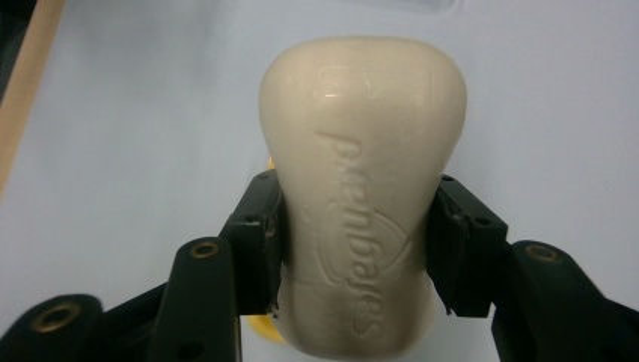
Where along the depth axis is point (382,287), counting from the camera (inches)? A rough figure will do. 3 inches
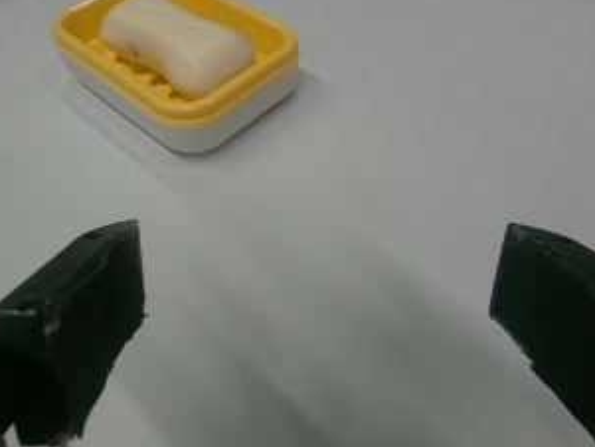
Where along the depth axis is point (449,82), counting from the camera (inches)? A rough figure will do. 11 inches
